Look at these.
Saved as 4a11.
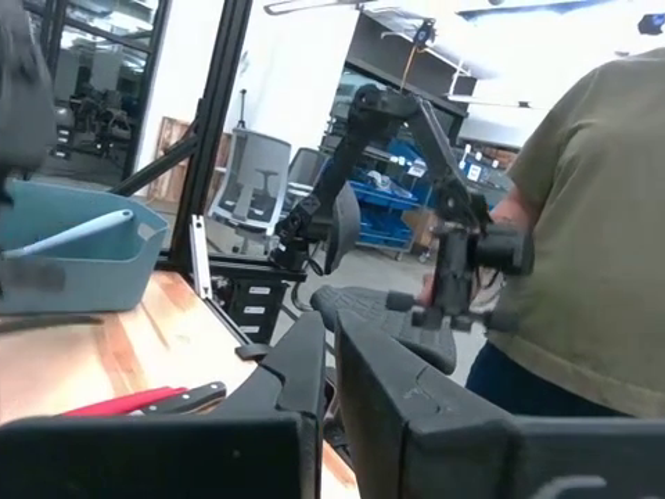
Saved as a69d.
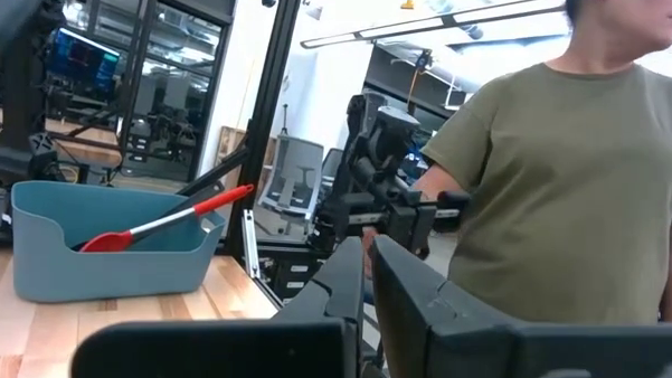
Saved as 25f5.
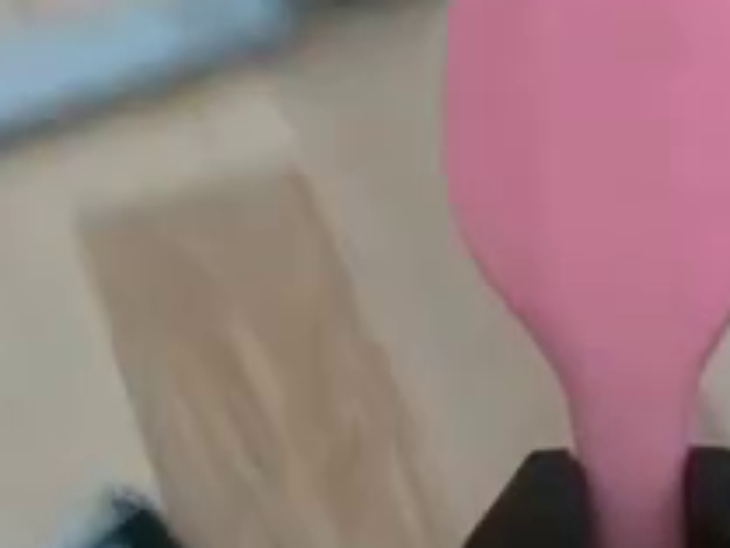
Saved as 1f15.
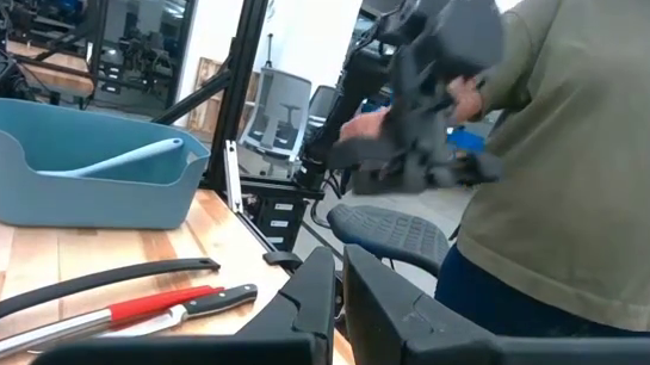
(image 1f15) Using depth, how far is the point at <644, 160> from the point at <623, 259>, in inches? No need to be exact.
approximately 5 in

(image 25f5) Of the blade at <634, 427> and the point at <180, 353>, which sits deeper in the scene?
the point at <180, 353>

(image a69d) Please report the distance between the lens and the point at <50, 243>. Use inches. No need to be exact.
approximately 17 in

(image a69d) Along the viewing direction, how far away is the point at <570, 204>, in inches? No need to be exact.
approximately 20 in

